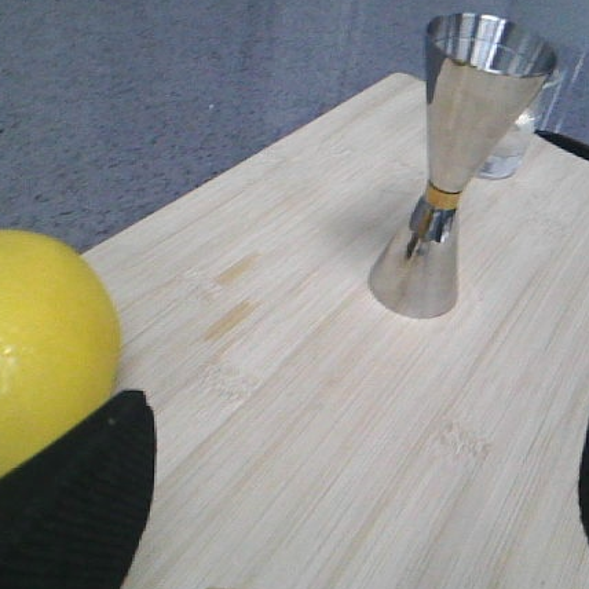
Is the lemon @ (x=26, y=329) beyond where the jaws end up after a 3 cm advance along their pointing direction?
yes
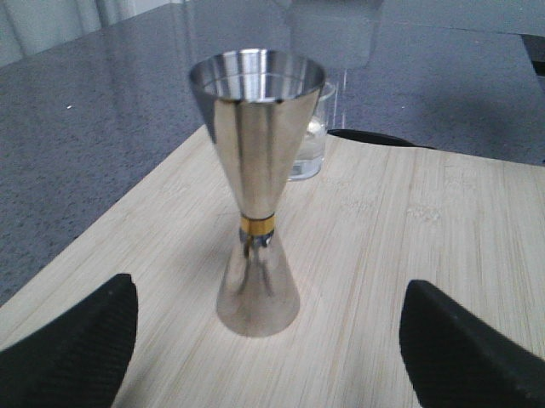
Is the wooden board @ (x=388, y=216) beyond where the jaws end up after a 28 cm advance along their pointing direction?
no
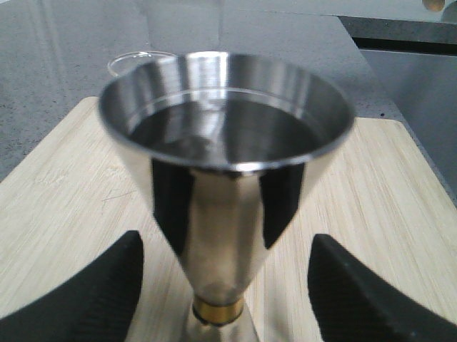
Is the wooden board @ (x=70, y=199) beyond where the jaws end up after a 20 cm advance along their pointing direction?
no
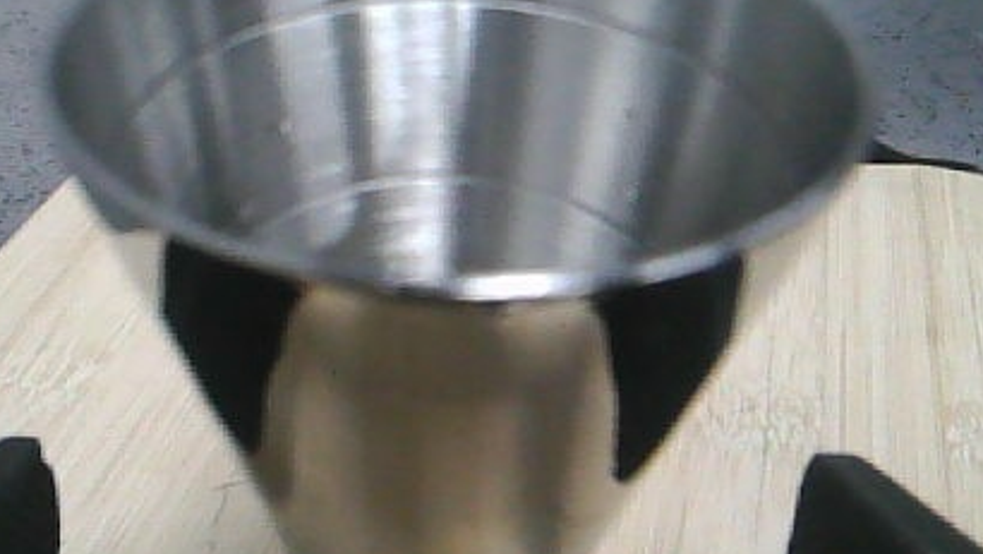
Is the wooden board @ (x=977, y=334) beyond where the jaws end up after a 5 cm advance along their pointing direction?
yes
